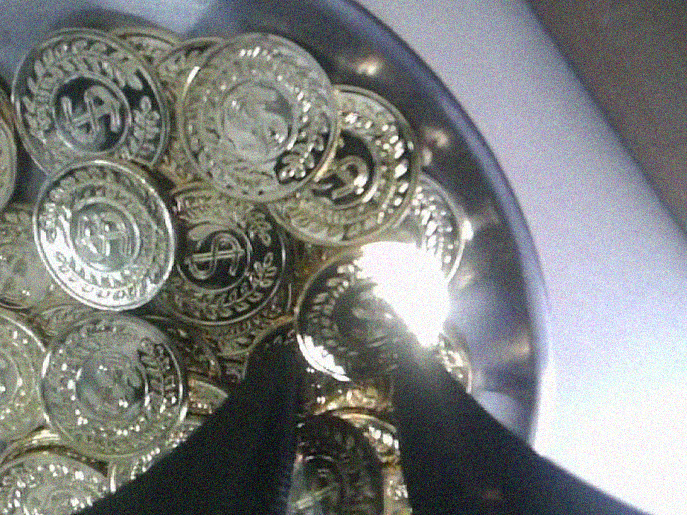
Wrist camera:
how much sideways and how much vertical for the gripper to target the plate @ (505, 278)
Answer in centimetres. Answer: right: 3.3 centimeters, up: 2.6 centimeters
